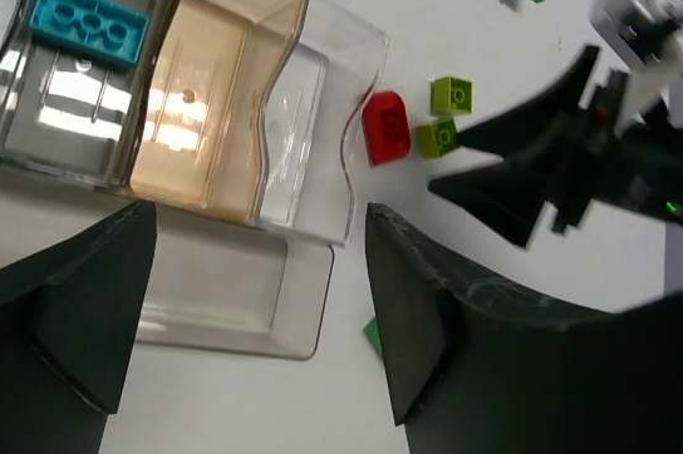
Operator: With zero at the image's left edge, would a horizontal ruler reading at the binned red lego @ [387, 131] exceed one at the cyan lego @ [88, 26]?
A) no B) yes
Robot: B
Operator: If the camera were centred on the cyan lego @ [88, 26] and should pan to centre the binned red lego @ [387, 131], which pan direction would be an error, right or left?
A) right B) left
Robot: B
